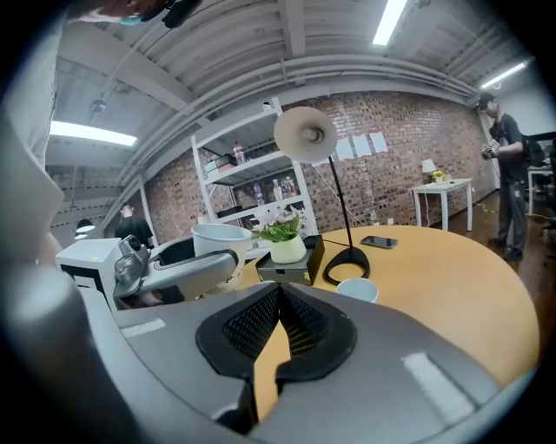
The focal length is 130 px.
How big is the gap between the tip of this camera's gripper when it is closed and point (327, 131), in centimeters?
32.5

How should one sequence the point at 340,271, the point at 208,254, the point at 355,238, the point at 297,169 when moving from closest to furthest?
the point at 208,254, the point at 340,271, the point at 355,238, the point at 297,169

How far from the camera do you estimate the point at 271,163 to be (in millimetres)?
1280

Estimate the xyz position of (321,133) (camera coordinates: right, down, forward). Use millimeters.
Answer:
(105, -223, 296)

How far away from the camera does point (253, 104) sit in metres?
1.570

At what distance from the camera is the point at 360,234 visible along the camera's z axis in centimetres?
63.0

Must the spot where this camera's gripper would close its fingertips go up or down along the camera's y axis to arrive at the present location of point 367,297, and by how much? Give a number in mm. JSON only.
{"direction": "down", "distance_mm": 95}

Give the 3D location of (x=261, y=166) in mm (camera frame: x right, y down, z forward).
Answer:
(-192, -546, 1309)

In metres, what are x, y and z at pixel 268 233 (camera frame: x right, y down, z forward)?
(-0.038, 0.049, 0.433)

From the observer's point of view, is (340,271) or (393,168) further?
(393,168)

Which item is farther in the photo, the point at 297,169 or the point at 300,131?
the point at 297,169

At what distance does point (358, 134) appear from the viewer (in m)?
1.434

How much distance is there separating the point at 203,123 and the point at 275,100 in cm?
145.8

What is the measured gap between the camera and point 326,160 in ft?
5.120

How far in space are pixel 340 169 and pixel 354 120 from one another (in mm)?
759

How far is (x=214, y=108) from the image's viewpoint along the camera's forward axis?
4.593ft

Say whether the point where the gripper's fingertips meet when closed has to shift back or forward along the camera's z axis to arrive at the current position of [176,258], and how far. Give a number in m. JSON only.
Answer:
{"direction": "forward", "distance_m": 0.042}

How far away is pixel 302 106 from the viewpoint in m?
1.476

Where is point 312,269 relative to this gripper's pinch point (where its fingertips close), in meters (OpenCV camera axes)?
(0.107, 0.104, 0.281)

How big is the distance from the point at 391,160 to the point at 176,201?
352.5 centimetres

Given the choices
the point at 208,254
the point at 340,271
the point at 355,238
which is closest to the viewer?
the point at 208,254

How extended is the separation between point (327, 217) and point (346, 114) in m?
1.468

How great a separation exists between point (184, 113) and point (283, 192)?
175.1 cm

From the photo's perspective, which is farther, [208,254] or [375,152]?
[375,152]

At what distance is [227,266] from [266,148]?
183.7 cm

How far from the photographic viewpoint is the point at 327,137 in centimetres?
27.9

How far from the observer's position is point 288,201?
110.6cm
